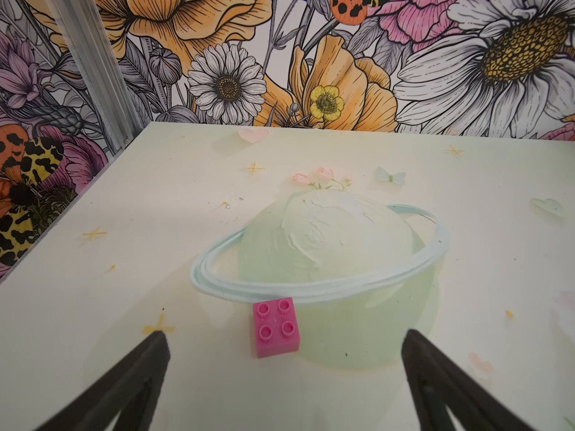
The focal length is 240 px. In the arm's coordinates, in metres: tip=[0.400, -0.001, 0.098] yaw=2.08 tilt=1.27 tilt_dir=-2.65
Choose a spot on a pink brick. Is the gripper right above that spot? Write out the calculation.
Pink brick: pixel (275, 332)
Spot straight below the gripper: (283, 398)
Gap right in the image ≈ -0.006 m
Gap up in the image ≈ 0.032 m
Image right, in the arm's axes = (cos(yaw), sin(yaw)) = (cos(2.08), sin(2.08)) = (-0.487, 0.873)
Image up, in the arm's axes = (-sin(yaw), cos(yaw)) = (-0.873, -0.487)
Move = gap right · image right + gap up · image up = -0.006 · (-0.487, 0.873) + 0.032 · (-0.873, -0.487) = (-0.025, -0.021) m
New position = tip + move = (0.400, -0.001) + (-0.025, -0.021) = (0.375, -0.022) m
Distance to move = √((-0.025)² + (-0.021)²) = 0.033 m
Lined up (within 0.02 m)? 0.033 ≥ 0.02, so no
